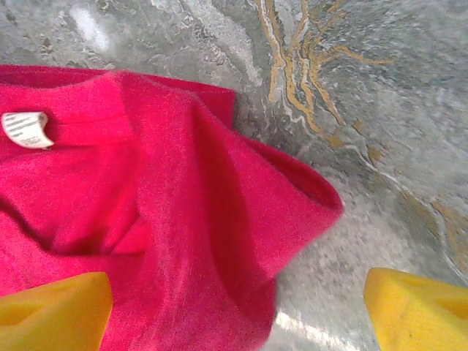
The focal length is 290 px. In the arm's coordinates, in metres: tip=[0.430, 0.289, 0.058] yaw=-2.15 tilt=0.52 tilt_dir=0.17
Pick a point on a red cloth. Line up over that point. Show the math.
Red cloth: pixel (147, 194)
Where the gripper would land: (247, 272)
Gap right in the picture ~ -0.031 m
Gap up in the picture ~ 0.030 m
Picture right, in the arm's axes = (cos(yaw), sin(yaw)) = (cos(-2.15), sin(-2.15)) = (-0.547, -0.837)
Picture up, in the arm's axes = (-sin(yaw), cos(yaw)) = (0.837, -0.547)
Move = gap right * picture right + gap up * picture up = -0.031 * (-0.547, -0.837) + 0.030 * (0.837, -0.547) = (0.042, 0.010) m
New position = tip + move = (0.430, 0.289) + (0.042, 0.010) = (0.472, 0.299) m
Length of the move = sqrt(0.042**2 + 0.010**2) = 0.043 m
Lined up already (within 0.02 m)? 0.043 >= 0.02, so no
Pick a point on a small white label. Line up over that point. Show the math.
Small white label: pixel (23, 127)
Where the gripper would land: (247, 272)
Gap right in the picture ~ -0.108 m
Gap up in the picture ~ 0.058 m
Picture right, in the arm's axes = (cos(yaw), sin(yaw)) = (cos(-2.15), sin(-2.15)) = (-0.547, -0.837)
Picture up, in the arm's axes = (-sin(yaw), cos(yaw)) = (0.837, -0.547)
Move = gap right * picture right + gap up * picture up = -0.108 * (-0.547, -0.837) + 0.058 * (0.837, -0.547) = (0.108, 0.059) m
New position = tip + move = (0.430, 0.289) + (0.108, 0.059) = (0.538, 0.348) m
Length of the move = sqrt(0.108**2 + 0.059**2) = 0.123 m
Lined up already (within 0.02 m)? 0.123 >= 0.02, so no
